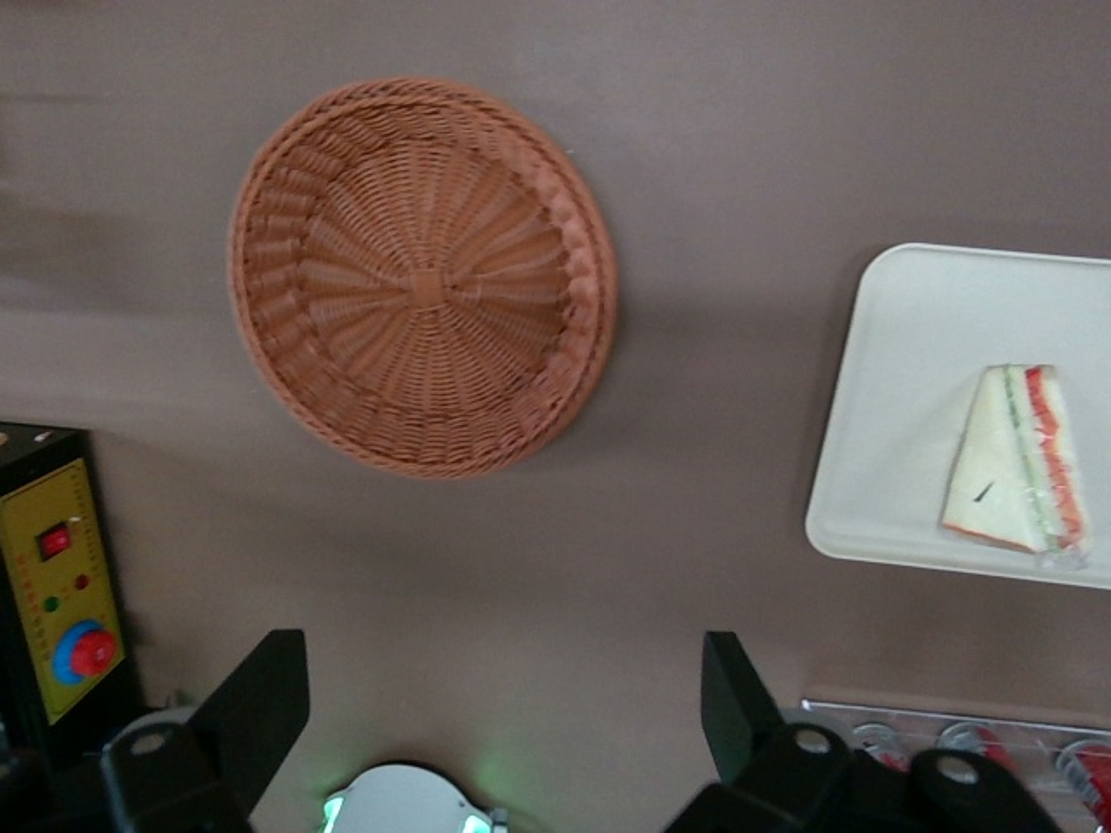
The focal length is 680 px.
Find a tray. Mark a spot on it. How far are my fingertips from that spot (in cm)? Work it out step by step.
Where the fingertips would meet: at (510, 641), depth ≈ 16.3 cm
Tray: at (903, 398), depth ≈ 53.3 cm
Ahead = object depth − fingertip depth = 53.3 − 16.3 = 37.0 cm
Right of the fingertips ≈ 28.5 cm
Down from the fingertips ≈ -7.4 cm
Straight-line distance = √(ahead² + right² + down²) = √(37.0² + 28.5² + (-7.4)²) = 47.3 cm
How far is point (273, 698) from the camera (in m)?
0.131
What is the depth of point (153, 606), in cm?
69.7
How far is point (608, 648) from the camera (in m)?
0.650
